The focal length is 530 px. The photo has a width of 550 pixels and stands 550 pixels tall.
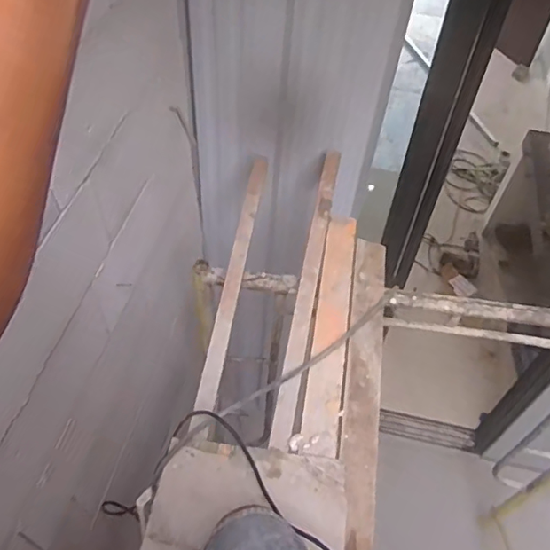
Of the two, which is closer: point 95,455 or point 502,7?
point 502,7

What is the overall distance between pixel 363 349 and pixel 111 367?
0.576m

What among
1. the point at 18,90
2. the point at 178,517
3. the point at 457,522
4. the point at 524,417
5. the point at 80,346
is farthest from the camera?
the point at 457,522

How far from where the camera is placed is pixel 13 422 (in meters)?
0.890

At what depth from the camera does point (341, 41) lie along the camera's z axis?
1.187 metres

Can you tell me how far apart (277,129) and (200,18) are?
0.339m

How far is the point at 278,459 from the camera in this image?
0.938 m

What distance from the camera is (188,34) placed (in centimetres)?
130.9

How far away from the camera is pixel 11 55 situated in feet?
0.646

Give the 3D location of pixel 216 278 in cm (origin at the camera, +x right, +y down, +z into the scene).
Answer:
(-13.7, 0.7, 125.9)

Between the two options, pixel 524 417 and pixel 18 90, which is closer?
pixel 18 90

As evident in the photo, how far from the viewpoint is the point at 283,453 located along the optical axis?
0.946m

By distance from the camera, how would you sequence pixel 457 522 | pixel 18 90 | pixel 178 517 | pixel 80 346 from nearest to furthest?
1. pixel 18 90
2. pixel 178 517
3. pixel 80 346
4. pixel 457 522

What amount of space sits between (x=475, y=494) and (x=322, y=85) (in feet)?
7.012

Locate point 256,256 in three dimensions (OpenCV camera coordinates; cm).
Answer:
(-6.0, -6.0, 175.8)

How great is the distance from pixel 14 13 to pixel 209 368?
88.5cm

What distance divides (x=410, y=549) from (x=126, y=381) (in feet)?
6.289

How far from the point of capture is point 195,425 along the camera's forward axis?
37.68 inches

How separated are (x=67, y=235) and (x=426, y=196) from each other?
3.481 ft

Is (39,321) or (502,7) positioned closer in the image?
(39,321)

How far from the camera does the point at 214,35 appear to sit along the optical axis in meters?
1.307

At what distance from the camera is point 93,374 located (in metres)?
1.174

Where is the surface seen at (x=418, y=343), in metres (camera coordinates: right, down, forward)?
(0.763, 0.366, 2.842)
